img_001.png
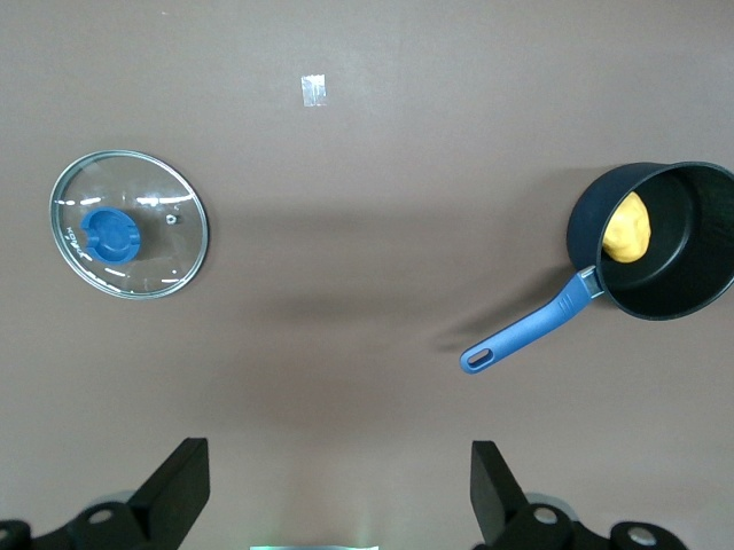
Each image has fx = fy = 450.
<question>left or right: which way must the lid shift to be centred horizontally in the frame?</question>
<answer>Right.</answer>
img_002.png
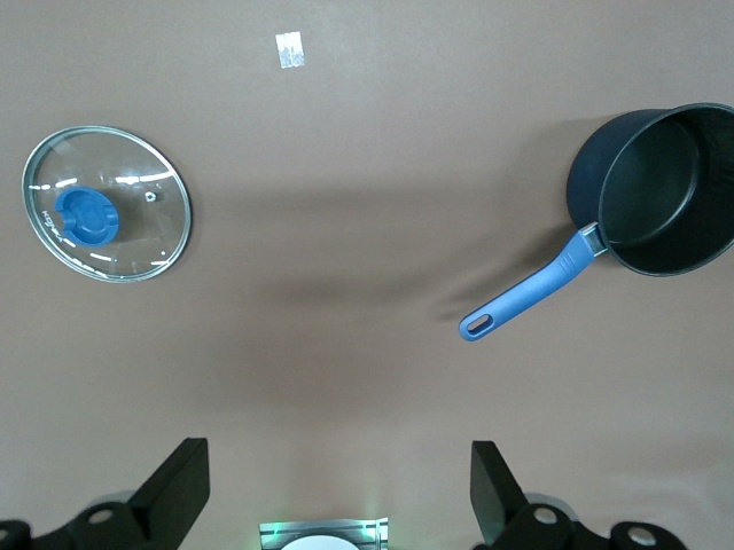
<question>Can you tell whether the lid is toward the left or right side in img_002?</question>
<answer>Left.</answer>
